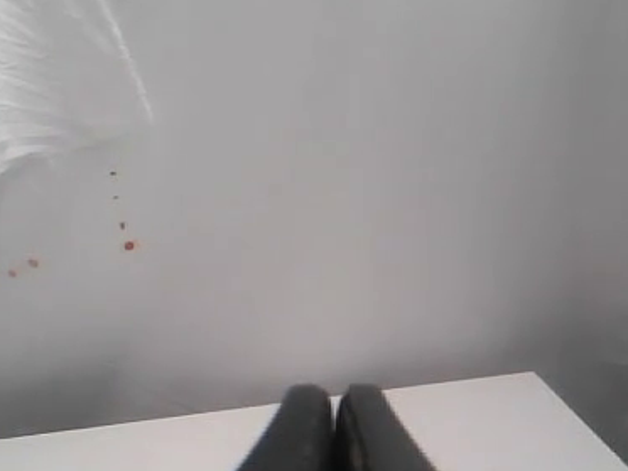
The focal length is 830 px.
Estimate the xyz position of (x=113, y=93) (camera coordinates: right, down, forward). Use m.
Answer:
(-0.163, -0.115, 0.682)

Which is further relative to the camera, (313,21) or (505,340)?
(505,340)

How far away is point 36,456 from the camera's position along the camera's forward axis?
25.77 inches

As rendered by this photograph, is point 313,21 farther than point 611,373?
No

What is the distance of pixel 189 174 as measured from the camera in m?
0.70

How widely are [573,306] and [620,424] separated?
130 mm

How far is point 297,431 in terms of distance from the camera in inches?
3.87

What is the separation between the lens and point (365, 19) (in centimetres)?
68.2

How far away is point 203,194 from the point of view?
2.323 ft

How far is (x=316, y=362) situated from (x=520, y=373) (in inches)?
7.23

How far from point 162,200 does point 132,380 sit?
16.8cm

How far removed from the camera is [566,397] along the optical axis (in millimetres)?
775

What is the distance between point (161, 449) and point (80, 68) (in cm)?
31.1

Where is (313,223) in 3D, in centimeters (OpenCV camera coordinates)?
(-0.1, -1.0, 72.0)

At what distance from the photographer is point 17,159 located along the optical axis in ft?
2.26

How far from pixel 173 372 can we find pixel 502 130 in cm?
35.8

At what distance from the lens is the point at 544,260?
0.74 metres

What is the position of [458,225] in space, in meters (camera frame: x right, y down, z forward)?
(0.127, -0.009, 0.729)

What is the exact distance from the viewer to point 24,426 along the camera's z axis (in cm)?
74.7

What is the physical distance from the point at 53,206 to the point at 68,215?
14mm
